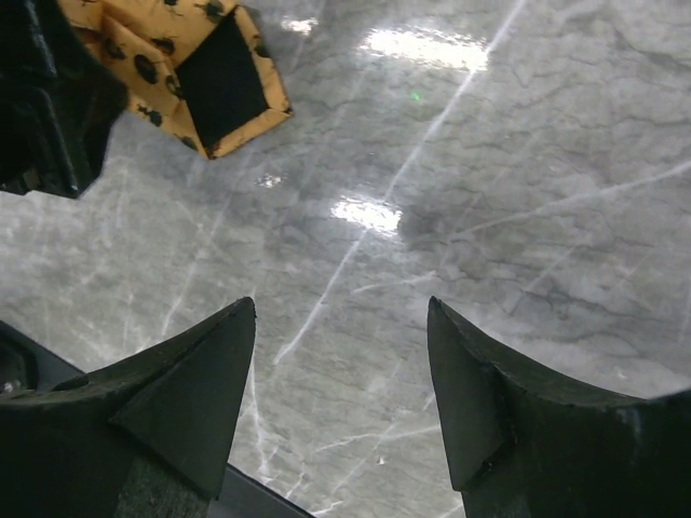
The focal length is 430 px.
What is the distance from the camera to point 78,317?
1.137 ft

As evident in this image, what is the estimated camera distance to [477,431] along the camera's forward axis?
0.09 metres

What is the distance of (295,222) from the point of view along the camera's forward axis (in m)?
0.23

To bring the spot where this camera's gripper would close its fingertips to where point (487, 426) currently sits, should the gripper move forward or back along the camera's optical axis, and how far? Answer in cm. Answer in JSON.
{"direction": "back", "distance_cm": 6.8}

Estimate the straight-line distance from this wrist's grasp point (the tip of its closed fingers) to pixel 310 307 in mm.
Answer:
89

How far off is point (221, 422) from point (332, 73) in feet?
0.50

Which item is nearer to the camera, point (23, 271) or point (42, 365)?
point (23, 271)

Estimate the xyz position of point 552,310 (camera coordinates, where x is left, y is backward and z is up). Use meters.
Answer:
(-0.084, -0.179, -0.023)

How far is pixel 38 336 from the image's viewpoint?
0.39 m

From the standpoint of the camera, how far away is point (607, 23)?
0.14 m

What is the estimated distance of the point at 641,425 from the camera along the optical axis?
0.04m

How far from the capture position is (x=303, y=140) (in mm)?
210

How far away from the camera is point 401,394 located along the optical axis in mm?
224

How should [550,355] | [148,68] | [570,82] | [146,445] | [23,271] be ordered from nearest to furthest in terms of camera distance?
[146,445] → [570,82] → [550,355] → [148,68] → [23,271]

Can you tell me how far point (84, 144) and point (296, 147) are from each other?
0.10m

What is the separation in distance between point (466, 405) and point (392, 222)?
0.379ft

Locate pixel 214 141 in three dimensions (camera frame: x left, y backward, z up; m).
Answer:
(0.074, -0.226, 0.061)

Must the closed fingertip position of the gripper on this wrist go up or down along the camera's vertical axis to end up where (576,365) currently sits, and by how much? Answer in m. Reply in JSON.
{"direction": "down", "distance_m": 0.028}

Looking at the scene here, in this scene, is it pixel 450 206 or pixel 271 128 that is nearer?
pixel 450 206

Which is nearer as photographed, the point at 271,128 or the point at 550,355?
the point at 550,355

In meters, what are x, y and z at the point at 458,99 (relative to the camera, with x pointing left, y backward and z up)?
(-0.043, -0.173, 0.064)

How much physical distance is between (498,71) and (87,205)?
283 mm

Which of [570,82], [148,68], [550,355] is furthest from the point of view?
[148,68]

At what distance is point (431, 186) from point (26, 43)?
157mm

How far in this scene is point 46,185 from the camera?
0.17 m

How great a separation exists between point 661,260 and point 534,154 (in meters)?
0.06

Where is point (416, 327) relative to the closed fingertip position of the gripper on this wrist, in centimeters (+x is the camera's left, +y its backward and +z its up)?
(-3.6, -6.1, -1.6)
